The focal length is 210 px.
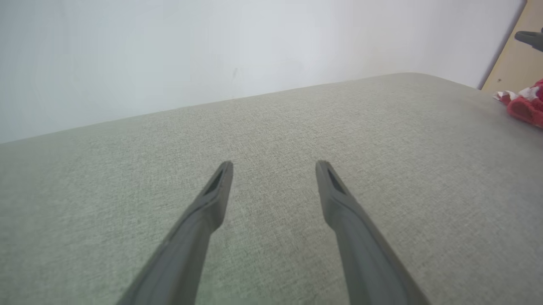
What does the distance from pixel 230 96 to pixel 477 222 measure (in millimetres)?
482

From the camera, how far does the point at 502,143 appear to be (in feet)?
0.721

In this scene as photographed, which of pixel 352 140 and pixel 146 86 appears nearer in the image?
pixel 352 140

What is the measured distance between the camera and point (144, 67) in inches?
15.65

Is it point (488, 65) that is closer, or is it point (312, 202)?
point (312, 202)

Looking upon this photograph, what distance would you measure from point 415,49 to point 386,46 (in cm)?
14.0

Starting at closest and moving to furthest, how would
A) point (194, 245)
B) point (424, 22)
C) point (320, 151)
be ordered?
1. point (194, 245)
2. point (320, 151)
3. point (424, 22)

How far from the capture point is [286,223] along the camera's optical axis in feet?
0.452

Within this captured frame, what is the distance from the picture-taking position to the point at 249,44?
0.459 m

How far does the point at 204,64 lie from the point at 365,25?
44.9 centimetres

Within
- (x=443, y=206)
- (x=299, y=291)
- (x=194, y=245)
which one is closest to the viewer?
(x=194, y=245)

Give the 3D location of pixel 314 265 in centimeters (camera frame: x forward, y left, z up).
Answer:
(11.8, -2.5, -6.0)

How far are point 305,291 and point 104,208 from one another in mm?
145

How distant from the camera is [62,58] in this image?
0.335m

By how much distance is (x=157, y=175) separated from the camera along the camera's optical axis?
170 millimetres

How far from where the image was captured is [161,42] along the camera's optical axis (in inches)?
15.30

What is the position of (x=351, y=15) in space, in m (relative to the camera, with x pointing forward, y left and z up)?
(0.522, -0.206, 0.382)

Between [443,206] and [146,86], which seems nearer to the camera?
[443,206]

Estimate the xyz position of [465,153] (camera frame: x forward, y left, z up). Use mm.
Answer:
(203, -198, 9)

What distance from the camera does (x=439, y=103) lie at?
0.302 metres

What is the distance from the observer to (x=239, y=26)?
0.432 m

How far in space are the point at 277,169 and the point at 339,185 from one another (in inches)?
3.64

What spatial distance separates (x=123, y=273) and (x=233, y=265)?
60 millimetres
